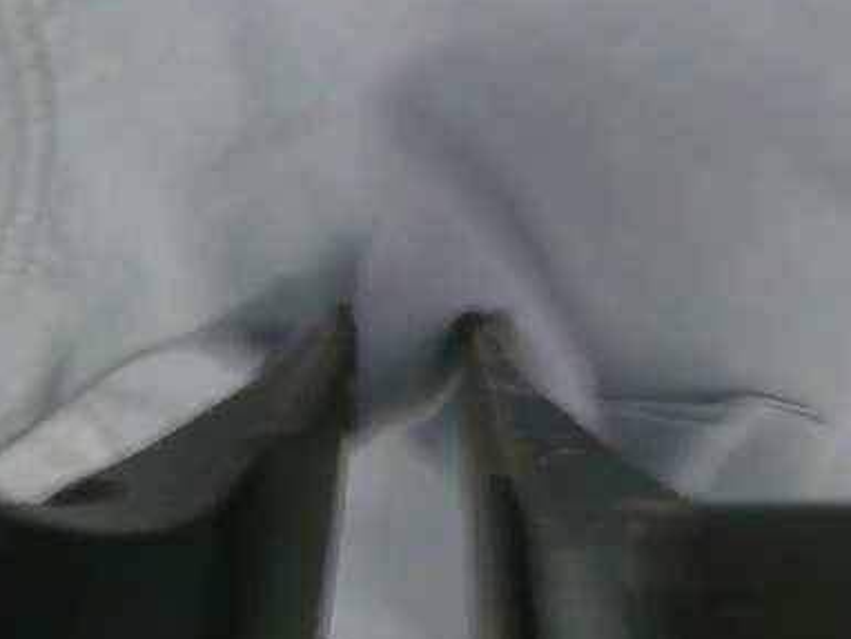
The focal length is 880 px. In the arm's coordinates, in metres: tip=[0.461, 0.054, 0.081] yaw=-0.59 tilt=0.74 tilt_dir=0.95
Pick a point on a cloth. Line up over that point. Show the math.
Cloth: at (698, 30)
Spot straight below the gripper: (409, 278)
Offset right in the image: about 0.068 m
Offset up in the image: about 0.057 m
Image right, in the arm's axes = (cos(yaw), sin(yaw)) = (cos(-0.59), sin(-0.59)) = (0.831, -0.556)
Image up, in the arm's axes = (-sin(yaw), cos(yaw)) = (0.556, 0.831)
Move = offset right * image right + offset up * image up = 0.068 * (0.831, -0.556) + 0.057 * (0.556, 0.831) = (0.088, 0.010) m
Goal = tip + move = (0.461, 0.054) + (0.088, 0.010) = (0.549, 0.064) m
Length of the move = sqrt(0.088^2 + 0.010^2) = 0.089 m
Already lined up (within 0.02 m)? 0.089 >= 0.02, so no
